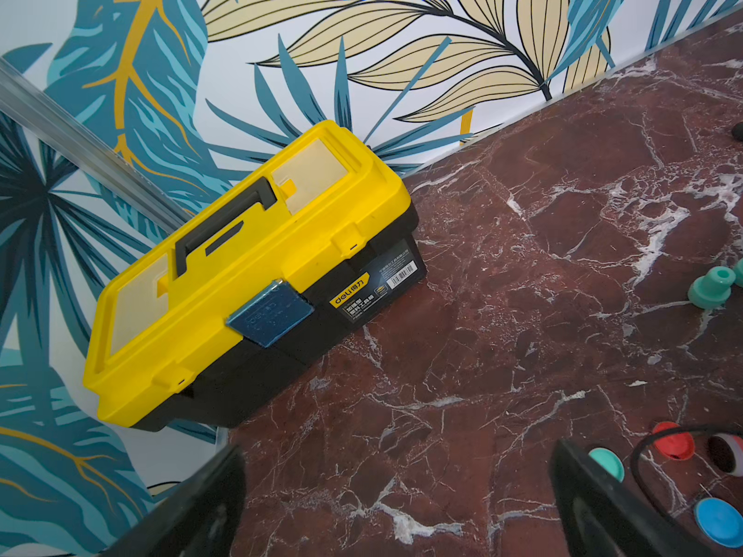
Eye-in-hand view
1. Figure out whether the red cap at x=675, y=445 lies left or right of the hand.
right
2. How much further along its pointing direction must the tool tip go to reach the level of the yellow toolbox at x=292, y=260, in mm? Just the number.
211
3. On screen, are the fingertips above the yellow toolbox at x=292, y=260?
no
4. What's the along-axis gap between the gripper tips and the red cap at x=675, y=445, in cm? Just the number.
10.7
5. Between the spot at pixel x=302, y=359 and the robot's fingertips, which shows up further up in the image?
the spot at pixel x=302, y=359
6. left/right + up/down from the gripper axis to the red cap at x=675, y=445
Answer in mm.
227 right and 142 down
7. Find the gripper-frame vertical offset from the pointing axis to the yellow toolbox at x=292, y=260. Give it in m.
0.033 down
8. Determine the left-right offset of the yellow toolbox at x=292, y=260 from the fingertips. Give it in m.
0.101 left
